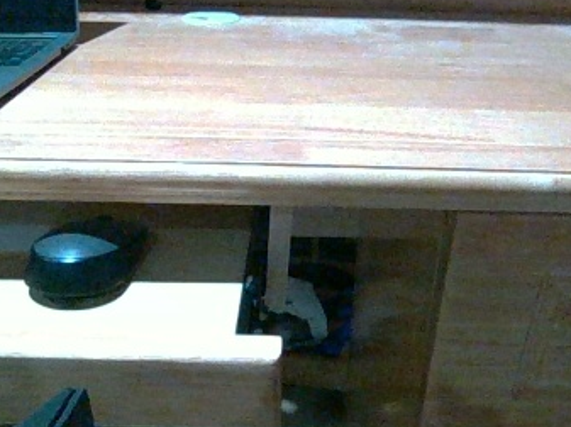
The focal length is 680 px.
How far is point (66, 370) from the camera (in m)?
0.298
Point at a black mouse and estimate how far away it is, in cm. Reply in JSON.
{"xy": [83, 261], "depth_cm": 33.0}
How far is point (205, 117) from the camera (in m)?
0.437
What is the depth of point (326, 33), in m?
0.672
